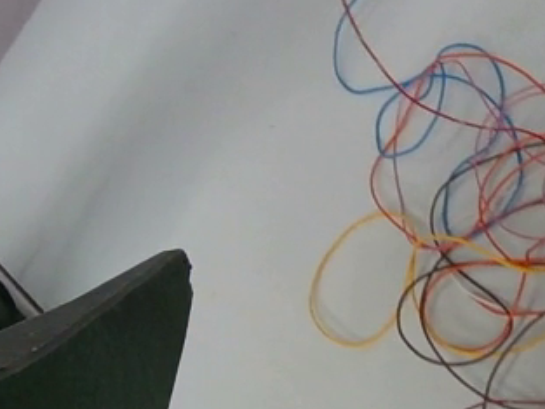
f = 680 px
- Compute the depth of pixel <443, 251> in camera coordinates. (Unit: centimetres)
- Approx. 39.6 centimetres
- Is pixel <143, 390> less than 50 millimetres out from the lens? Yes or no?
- No
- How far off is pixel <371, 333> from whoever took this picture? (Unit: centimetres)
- Approx. 40.9 centimetres
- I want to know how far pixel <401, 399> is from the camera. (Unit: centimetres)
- Approx. 38.8 centimetres
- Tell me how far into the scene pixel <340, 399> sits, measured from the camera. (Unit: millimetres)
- Approx. 409 millimetres
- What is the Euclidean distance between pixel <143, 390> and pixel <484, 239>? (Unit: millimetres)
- Approx. 297 millimetres
